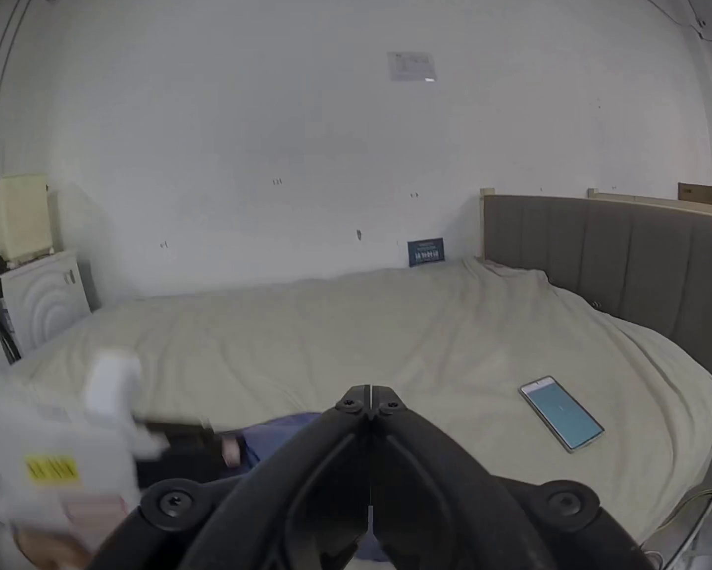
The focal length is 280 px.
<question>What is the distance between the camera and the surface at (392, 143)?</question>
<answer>I'd say 1.142m.</answer>
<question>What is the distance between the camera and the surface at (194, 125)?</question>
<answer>I'd say 1.042m.</answer>
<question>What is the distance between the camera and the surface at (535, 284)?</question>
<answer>I'd say 0.734m.</answer>
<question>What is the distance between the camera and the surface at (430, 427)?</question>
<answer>I'd say 0.079m.</answer>
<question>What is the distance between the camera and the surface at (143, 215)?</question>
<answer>I'd say 1.142m.</answer>
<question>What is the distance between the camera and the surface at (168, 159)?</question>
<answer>I'd say 1.077m.</answer>
